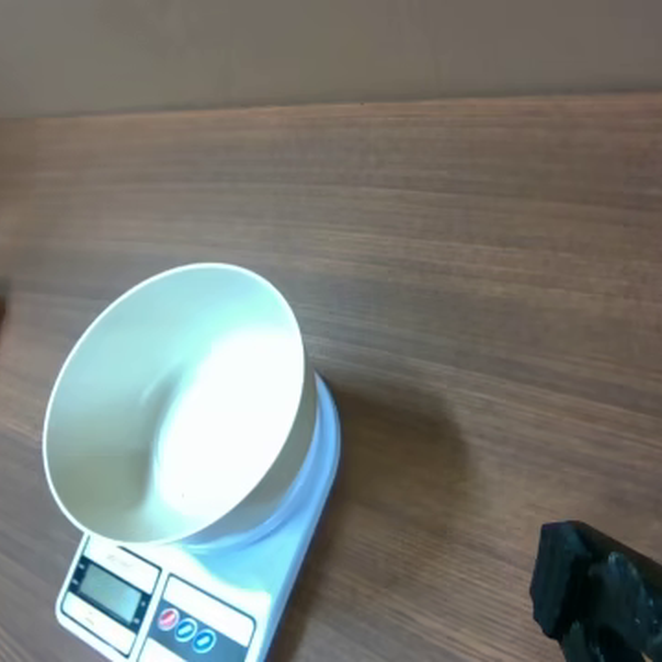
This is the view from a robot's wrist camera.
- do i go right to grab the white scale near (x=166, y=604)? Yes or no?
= no
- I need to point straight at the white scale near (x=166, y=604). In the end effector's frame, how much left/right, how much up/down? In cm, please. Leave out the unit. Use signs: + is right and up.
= (-6.0, -22.7)
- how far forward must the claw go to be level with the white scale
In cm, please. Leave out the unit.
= 18.4
